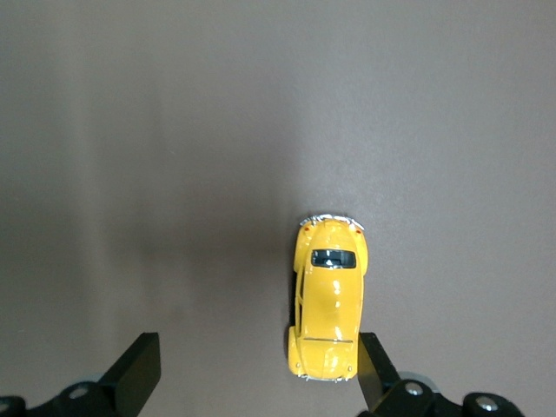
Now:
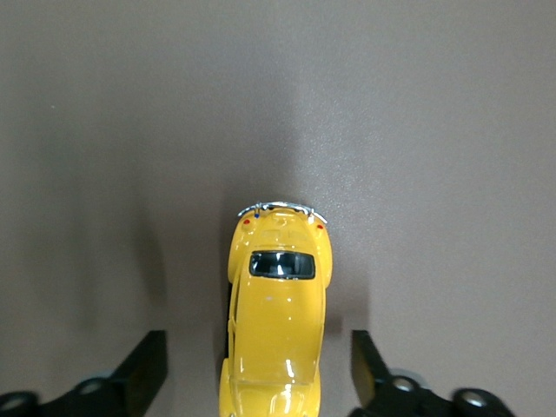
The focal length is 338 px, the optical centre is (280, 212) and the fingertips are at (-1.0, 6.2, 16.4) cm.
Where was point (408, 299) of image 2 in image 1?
[426, 285]
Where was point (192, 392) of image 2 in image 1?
[266, 351]
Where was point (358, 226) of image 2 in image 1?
[386, 230]
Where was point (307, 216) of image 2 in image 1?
[349, 224]
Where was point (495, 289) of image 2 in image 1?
[495, 278]
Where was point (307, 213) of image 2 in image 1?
[349, 222]
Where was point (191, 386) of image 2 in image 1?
[266, 346]
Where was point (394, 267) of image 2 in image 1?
[415, 260]
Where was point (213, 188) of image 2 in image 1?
[279, 202]
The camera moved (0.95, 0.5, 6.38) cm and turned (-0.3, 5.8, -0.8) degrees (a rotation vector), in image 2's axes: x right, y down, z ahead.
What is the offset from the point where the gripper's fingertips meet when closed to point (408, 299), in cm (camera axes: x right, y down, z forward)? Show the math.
Match in image 1: (426, 285)
Lens distortion: small
With the camera's turn undone = (426, 285) rotated by (0.3, -5.8, 0.8) degrees = (386, 282)
Shift in x = 386 − 408 = -22 px
Pixels from centre = 386 − 280 = 106 px
Depth = (focal length × move right − pixels from centre × move ahead) / shift = (338 × 0.95 − 106 × 6.38) / (-22) = (321.1 − 676.28) / (-22) = -355.18 / (-22) = 16.1 cm
Right of the camera = (x − centre x) × depth / focal length = (408 − 280) × 16.1 / 338 = 6.1 cm
Down from the camera = (y − centre y) × depth / focal length = (299 − 212) × 16.1 / 338 = 4.1 cm
Offset = (right, down, depth) − fingertips = (6.1, 4.1, 16.1) − (-1.0, 6.2, 16.4) = (7.1, -2.1, -0.3) cm
Would closing now pinch that exact spot? no
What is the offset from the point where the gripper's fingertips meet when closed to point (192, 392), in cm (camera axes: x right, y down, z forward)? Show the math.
Match in image 1: (266, 351)
Lens distortion: small
With the camera's turn undone = (266, 351) rotated by (0.3, -5.8, 0.8) degrees = (230, 350)
Shift in y = 350 − 392 = -42 px
Pixels from centre = 350 − 212 = 138 px
Depth = (focal length × move down − pixels from centre × move ahead) / shift = (338 × 0.5 − 138 × 6.38) / (-42) = (169 − 880.44) / (-42) = -711.44 / (-42) = 16.9 cm
Right of the camera = (x − centre x) × depth / focal length = (192 − 280) × 16.9 / 338 = -4.4 cm
Down from the camera = (y − centre y) × depth / focal length = (392 − 212) × 16.9 / 338 = 9.0 cm
Offset = (right, down, depth) − fingertips = (-4.4, 9.0, 16.9) − (-1.0, 6.2, 16.4) = (-3.4, 2.8, 0.5) cm
Would closing now pinch that exact spot? no
